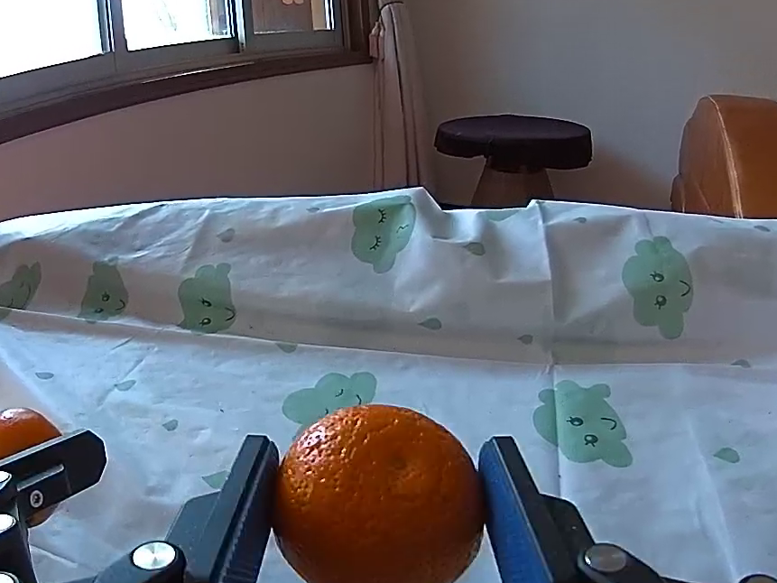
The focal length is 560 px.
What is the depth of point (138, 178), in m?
1.395
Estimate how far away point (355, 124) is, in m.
2.195
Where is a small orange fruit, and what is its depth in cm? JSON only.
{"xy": [375, 502], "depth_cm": 9.9}
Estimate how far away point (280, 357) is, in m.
0.320
